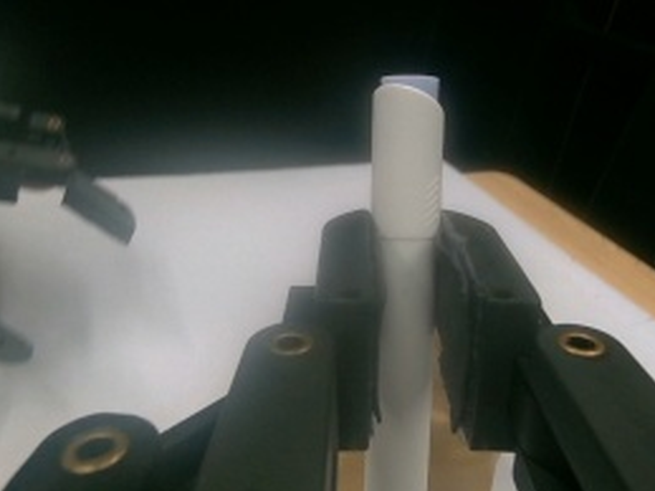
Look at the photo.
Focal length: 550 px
**Find the real distance, not the image one, between the spot at pixel [56, 272] and the slim white plastic pen at [405, 307]. (Unit: inches) Leave out the unit.**
11.9

**Find the real distance, not the image one, between the spot at pixel [31, 312] and the spot at pixel [246, 269]. (Unit: inches) Leave out the unit.**
4.9

**Find the real distance, not the image one, between the spot at pixel [79, 236] and the spot at pixel [317, 89]. (Unit: inches) Leave out the unit.**
33.6

**Find the real distance, not the image one, between the spot at pixel [514, 431] and the spot at pixel [522, 203]. (Unit: inches) Leave out the unit.**
20.2

